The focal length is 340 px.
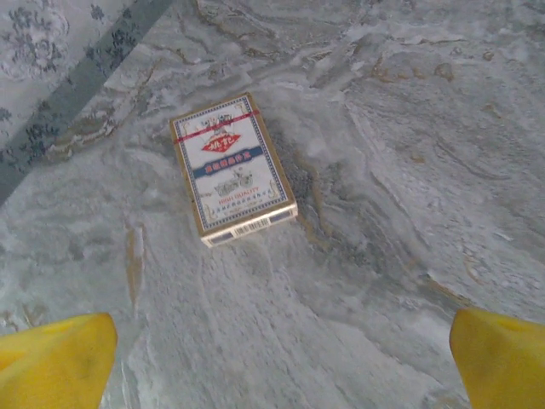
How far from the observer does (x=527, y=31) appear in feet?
0.799

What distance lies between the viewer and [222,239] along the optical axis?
0.202 m

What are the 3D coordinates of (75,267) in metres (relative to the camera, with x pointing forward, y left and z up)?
(0.217, 0.132, -0.041)

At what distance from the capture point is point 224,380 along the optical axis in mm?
182

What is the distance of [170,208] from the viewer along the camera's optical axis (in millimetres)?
223

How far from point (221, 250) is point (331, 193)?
78mm

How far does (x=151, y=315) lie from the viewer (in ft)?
0.655

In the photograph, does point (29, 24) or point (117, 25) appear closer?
point (29, 24)

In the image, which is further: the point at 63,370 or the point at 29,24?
the point at 29,24

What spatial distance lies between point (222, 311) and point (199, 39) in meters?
0.219

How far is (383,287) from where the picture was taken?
0.191 meters

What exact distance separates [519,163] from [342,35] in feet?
0.515

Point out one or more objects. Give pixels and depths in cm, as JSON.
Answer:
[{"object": "card pack", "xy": [232, 167], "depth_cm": 20.8}]

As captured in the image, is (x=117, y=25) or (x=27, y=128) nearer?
(x=27, y=128)

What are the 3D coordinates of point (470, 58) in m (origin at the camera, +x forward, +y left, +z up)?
(0.241, -0.141, 0.107)

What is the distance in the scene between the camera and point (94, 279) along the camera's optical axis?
21.2 cm

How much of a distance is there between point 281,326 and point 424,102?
178 millimetres

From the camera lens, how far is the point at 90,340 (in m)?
0.083
